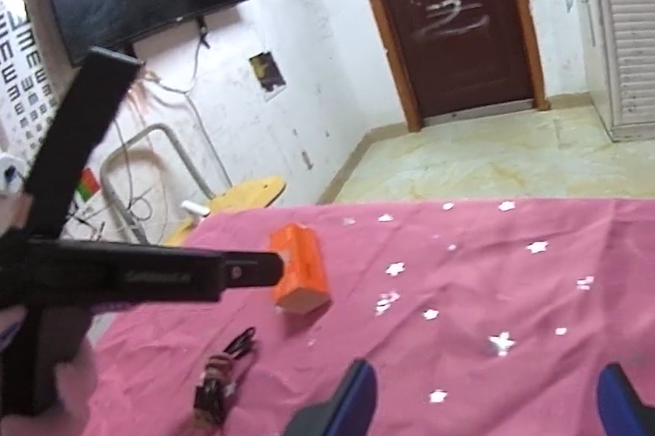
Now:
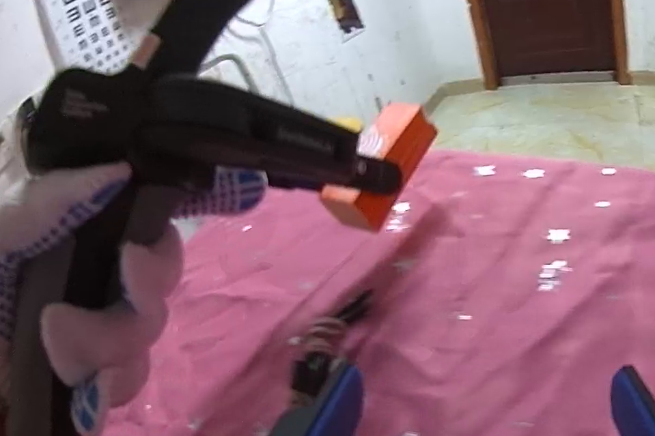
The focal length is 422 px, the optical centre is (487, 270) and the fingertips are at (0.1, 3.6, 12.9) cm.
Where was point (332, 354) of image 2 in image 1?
[224, 380]
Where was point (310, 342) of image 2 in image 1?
[208, 372]
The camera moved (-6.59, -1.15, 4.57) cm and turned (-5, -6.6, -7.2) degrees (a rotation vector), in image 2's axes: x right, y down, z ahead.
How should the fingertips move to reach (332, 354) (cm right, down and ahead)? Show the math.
Same point in image 1: (224, 380)
Lens distortion: too large to triangulate
Depth ≈ 18.7 cm
Right of the camera ≈ -7.3 cm
Down from the camera ≈ 4.0 cm
Offset = (right, down, depth) − fingertips = (-7.3, 4.0, 18.7) − (0.1, 3.6, 12.9) = (-7.4, 0.4, 5.8) cm
Between the fingers? no
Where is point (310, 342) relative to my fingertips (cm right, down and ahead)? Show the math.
Same point in image 1: (208, 372)
Lens distortion: too large to triangulate
Depth ≈ 18.3 cm
Right of the camera ≈ -8.3 cm
Down from the camera ≈ 3.4 cm
Offset = (right, down, depth) − fingertips = (-8.3, 3.4, 18.3) − (0.1, 3.6, 12.9) = (-8.4, -0.2, 5.4) cm
Between the fingers? no
